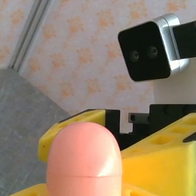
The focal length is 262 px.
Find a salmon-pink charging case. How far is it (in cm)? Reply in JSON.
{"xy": [84, 180], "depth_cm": 6.3}
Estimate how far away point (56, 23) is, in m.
0.800
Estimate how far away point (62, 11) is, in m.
0.782
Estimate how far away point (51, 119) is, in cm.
71.2
